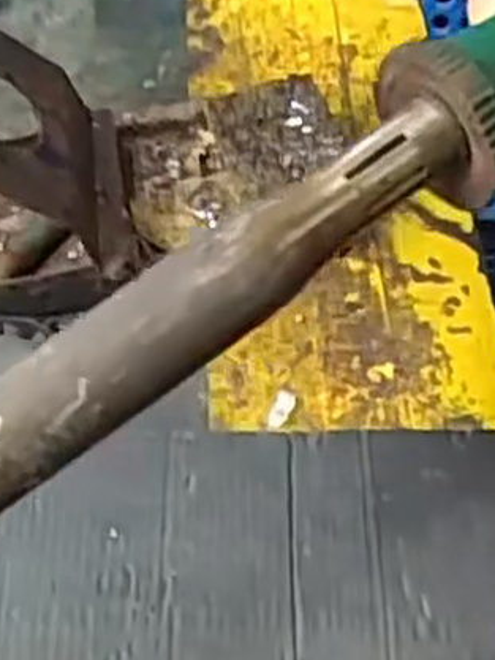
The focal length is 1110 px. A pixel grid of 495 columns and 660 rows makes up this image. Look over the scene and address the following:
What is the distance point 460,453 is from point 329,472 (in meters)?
0.037

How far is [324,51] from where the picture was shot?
1.469ft

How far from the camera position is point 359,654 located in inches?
10.99

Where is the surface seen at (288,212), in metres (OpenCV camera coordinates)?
(0.007, -0.021, 0.208)

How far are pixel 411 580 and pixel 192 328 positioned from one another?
0.417 feet

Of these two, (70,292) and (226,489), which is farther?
(70,292)

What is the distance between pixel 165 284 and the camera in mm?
198

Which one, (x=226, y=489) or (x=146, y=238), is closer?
(x=226, y=489)

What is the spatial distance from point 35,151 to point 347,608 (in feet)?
0.529

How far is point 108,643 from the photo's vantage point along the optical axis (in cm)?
28.4

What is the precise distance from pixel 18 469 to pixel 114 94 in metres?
0.279

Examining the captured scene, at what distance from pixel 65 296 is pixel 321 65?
0.148m

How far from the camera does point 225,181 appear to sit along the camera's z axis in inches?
15.04

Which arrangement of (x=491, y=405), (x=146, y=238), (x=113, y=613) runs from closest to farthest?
1. (x=113, y=613)
2. (x=491, y=405)
3. (x=146, y=238)

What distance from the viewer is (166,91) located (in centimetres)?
44.4

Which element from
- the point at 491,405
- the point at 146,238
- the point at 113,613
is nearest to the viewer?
the point at 113,613

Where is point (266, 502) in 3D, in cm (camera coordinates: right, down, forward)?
(0.5, 4.8, 30.9)

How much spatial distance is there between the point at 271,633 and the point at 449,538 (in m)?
0.055

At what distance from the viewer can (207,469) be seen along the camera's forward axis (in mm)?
320

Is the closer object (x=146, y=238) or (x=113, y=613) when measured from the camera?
(x=113, y=613)

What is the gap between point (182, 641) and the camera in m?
0.282

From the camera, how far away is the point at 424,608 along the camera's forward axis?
286mm

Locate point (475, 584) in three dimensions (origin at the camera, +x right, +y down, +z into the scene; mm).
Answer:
(60, 67, 291)
